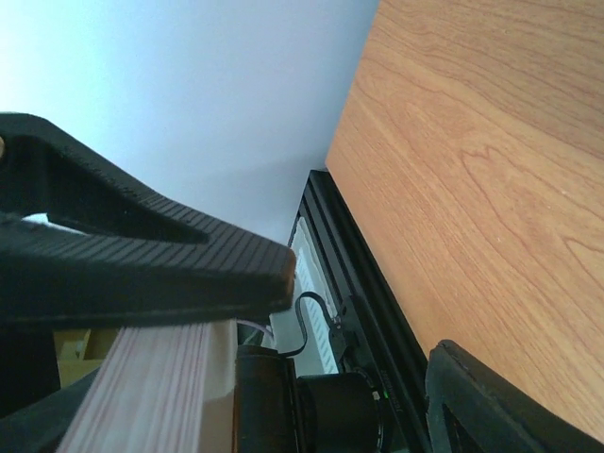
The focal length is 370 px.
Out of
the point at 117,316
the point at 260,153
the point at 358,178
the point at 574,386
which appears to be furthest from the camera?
the point at 260,153

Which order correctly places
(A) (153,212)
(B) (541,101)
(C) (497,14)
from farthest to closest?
(C) (497,14)
(B) (541,101)
(A) (153,212)

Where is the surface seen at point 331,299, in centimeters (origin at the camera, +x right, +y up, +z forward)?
(3.2, -8.1, 40.9)

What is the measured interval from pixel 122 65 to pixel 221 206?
0.21m

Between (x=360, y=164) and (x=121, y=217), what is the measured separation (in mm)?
301

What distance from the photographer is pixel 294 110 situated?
1.460ft

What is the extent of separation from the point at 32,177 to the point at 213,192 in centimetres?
42.6

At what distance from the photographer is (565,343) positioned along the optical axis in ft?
0.53

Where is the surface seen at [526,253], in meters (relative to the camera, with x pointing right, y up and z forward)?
(0.111, -0.014, 0.183)

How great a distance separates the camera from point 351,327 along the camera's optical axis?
1.118ft

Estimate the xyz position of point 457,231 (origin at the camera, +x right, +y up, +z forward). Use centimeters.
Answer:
(9.6, -0.4, 22.8)

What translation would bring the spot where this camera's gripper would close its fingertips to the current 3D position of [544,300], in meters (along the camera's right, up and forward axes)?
(0.112, -0.001, 0.077)

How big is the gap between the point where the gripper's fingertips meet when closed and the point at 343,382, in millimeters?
215

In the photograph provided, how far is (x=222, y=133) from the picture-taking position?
0.45 m

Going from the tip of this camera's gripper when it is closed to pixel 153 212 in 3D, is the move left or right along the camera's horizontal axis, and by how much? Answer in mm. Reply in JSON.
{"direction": "left", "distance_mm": 29}

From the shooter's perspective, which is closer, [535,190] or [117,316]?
[117,316]

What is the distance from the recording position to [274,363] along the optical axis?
0.894 feet

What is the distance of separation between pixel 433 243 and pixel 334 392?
0.13m

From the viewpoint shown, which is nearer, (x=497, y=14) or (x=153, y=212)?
(x=153, y=212)

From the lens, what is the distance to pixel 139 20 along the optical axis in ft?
1.17

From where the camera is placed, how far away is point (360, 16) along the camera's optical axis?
38.9cm

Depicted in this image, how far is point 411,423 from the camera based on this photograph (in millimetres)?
252

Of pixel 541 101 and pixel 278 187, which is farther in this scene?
pixel 278 187

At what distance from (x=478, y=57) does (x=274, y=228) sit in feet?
1.27

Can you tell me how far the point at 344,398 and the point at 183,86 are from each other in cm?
34.9

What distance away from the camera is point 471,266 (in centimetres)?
21.6

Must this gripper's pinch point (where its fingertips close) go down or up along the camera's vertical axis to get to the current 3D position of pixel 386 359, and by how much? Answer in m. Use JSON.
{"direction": "down", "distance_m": 0.071}
